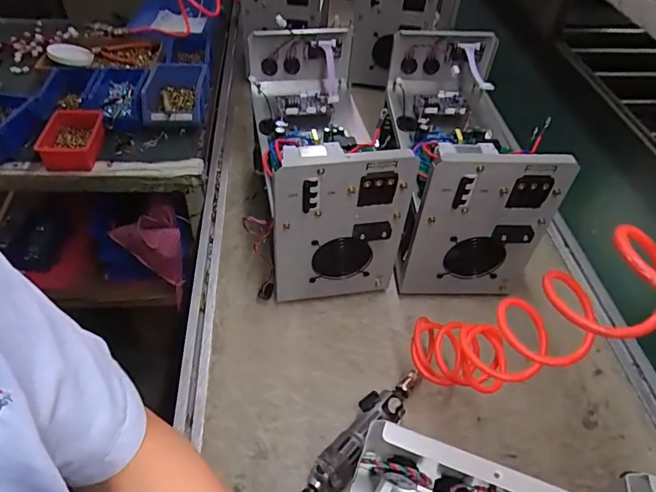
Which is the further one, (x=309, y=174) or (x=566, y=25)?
(x=566, y=25)

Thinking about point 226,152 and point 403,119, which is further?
point 226,152

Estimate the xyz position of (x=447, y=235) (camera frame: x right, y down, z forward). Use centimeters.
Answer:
(16.7, -1.5, 67.1)

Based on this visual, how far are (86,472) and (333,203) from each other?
1.312 feet

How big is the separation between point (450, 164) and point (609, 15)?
127.4cm

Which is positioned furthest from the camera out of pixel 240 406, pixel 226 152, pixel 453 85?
pixel 226 152

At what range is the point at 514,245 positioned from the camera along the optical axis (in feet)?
2.197

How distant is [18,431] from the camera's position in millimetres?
225

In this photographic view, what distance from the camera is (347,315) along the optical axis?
75.2 centimetres

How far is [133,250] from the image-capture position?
3.408 feet

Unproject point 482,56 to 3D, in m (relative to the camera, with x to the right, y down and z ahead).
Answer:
(0.263, -0.324, 0.815)

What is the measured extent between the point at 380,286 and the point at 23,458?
1.926 feet

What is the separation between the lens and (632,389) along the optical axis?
672mm

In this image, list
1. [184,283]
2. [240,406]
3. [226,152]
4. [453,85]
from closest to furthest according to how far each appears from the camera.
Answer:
[240,406]
[453,85]
[226,152]
[184,283]

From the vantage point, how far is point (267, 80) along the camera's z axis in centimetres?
84.8

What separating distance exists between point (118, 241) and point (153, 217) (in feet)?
0.302

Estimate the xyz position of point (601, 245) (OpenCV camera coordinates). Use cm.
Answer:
(50.8, -0.2, 90.3)

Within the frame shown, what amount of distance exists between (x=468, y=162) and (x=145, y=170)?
61.9 cm

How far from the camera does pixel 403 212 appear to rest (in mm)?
640

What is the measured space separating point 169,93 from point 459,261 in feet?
2.464

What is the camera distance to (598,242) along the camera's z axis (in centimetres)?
89.6

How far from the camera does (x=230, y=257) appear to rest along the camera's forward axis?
0.823 metres
